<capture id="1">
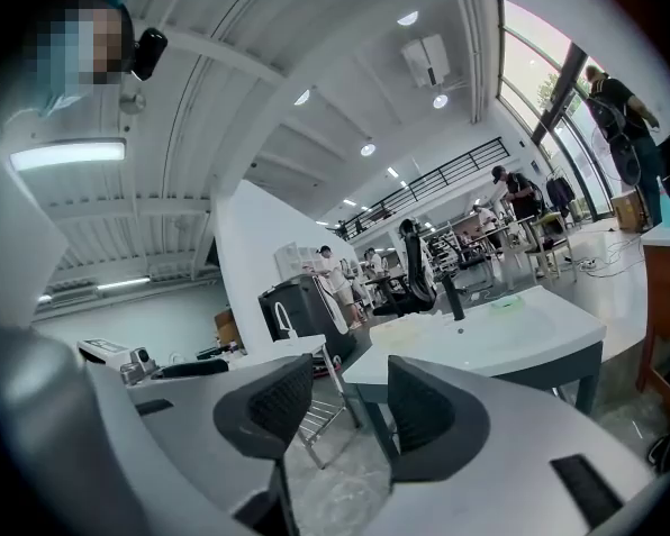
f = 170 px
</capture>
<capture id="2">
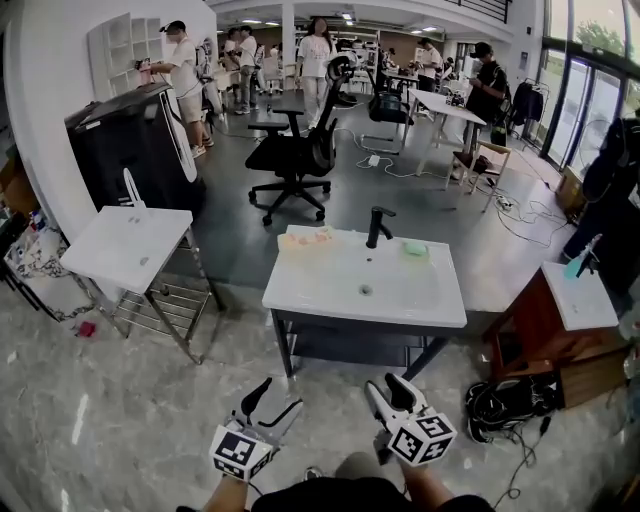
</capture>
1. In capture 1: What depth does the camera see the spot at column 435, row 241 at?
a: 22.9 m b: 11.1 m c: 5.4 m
c
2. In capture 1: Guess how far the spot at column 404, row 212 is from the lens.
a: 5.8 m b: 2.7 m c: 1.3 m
a
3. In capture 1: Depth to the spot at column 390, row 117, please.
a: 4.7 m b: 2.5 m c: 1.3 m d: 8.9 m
a
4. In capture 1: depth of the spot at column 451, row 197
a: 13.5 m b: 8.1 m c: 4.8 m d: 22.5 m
c
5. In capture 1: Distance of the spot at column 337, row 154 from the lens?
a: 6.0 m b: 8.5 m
a
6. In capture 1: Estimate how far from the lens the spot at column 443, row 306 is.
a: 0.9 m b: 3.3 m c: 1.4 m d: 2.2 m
d
